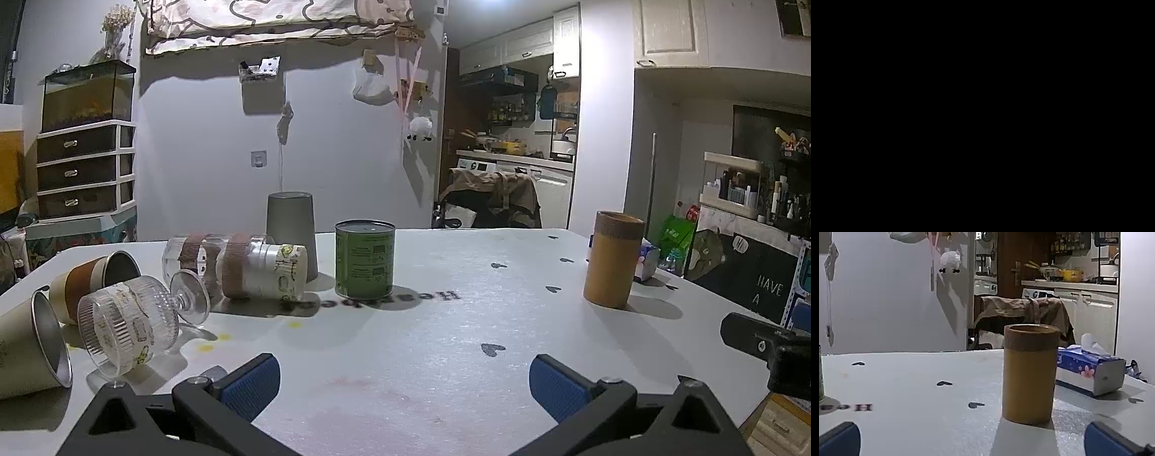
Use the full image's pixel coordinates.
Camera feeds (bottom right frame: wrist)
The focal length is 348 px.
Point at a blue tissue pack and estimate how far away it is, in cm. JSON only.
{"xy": [1091, 372], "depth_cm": 52.8}
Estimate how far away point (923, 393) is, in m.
0.553
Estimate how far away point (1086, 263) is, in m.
3.175
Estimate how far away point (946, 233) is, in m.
1.390
